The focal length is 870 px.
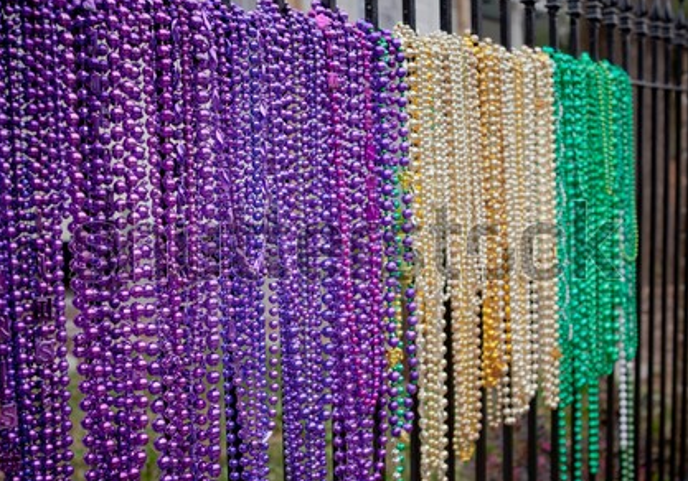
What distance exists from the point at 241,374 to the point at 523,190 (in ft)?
3.38

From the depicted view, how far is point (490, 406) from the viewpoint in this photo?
8.97 ft

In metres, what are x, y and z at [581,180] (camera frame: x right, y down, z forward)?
(0.70, -0.18, 2.54)

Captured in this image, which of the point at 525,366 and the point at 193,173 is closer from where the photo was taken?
the point at 193,173

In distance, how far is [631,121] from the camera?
9.21 feet

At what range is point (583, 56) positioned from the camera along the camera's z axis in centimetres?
259

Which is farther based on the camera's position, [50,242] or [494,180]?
[494,180]

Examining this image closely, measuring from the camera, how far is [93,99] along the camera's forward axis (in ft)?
4.64

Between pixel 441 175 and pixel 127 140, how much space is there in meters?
0.86

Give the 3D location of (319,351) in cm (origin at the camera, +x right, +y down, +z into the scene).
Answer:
(-5, 23, 179)

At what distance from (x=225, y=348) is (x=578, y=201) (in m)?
1.34

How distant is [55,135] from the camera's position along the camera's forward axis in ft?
4.53

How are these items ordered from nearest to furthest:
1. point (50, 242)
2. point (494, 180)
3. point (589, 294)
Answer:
point (50, 242) → point (494, 180) → point (589, 294)

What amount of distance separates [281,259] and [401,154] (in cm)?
43

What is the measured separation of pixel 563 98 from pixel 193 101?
1.29m

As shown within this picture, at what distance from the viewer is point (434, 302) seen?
2.08 meters

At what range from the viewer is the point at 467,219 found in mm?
2136

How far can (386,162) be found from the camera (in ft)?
6.29

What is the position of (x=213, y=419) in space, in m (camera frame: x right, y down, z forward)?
(-0.24, 0.33, 1.58)

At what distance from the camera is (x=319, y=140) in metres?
1.77

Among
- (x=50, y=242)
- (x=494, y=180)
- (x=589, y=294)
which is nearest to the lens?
(x=50, y=242)

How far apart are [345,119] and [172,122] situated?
43 cm

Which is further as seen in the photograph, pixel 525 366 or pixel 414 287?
pixel 525 366
